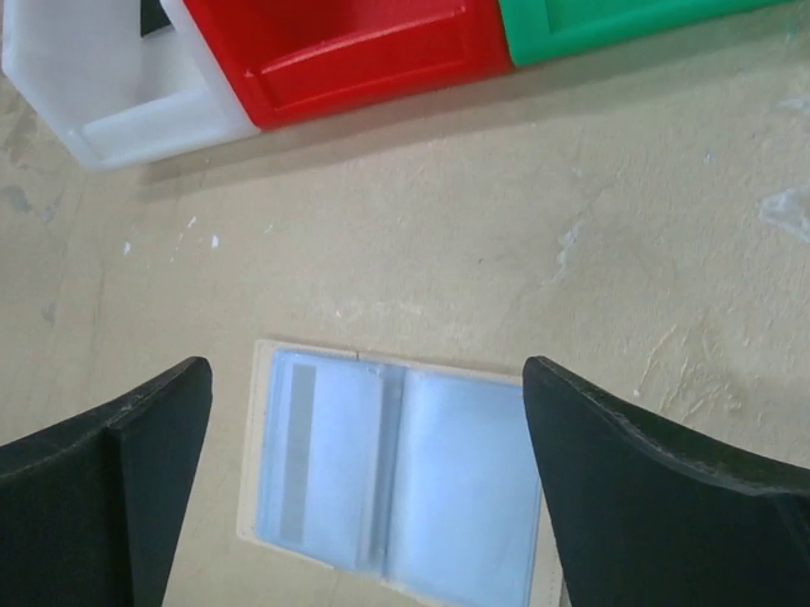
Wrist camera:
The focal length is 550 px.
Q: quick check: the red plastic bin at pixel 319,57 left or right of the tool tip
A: left
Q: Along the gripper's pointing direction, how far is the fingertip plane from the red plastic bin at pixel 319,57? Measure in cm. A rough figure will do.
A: 14
